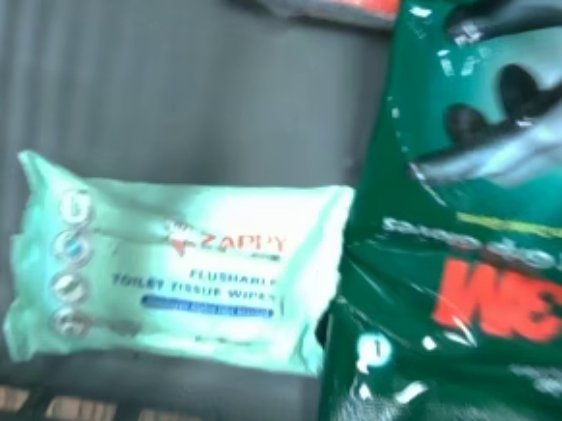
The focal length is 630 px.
<question>Could you tell me how far apart the spot at pixel 520,130 and the spot at pixel 503,112 really are? Measure in millimetres. Digits only.</question>
<answer>8</answer>
<question>Could you tell me how far apart the spot at pixel 112,352 and the spot at pixel 427,130 really are? Measure in millimetres. Digits only.</question>
<answer>157</answer>
<question>Could you tell me how far apart the spot at pixel 468,143 and the spot at pixel 350,398 really are? Measure in millimetres. Digits only.</question>
<answer>112</answer>
<question>the depth at the spot at pixel 503,112? Measure in millimetres. Digits only.</question>
<answer>204</answer>
<question>What's the z-distance of the spot at pixel 468,143 from the camera? Measure in millimetres. Digits only.</question>
<answer>212</answer>
